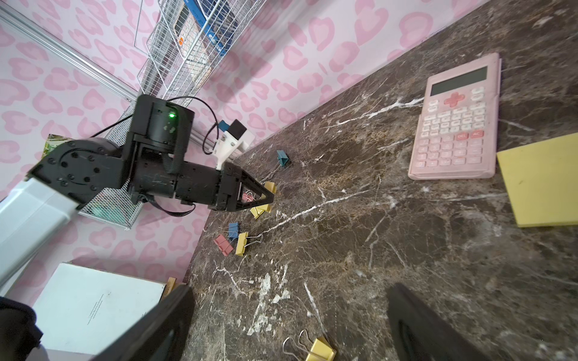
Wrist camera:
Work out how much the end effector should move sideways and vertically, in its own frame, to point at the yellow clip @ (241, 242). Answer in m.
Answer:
0.11 meters to the left and 0.26 meters down
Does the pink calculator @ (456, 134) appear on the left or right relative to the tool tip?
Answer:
Right
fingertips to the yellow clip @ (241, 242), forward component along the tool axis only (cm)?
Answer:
32 centimeters
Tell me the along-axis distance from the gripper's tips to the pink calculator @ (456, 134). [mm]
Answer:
182 millimeters
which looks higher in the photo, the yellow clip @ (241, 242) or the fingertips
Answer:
The yellow clip @ (241, 242)
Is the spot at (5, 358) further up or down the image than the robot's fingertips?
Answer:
Down
